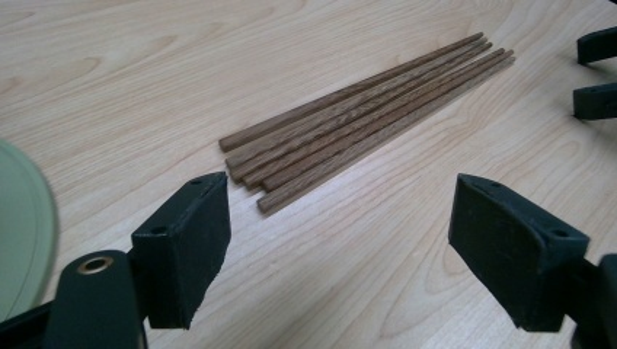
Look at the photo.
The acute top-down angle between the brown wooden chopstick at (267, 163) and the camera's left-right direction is 38°.
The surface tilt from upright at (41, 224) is 84°.
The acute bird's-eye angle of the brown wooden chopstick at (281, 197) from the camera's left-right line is 36°.
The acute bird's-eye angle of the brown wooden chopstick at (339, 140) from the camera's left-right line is 38°.
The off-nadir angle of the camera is 34°.
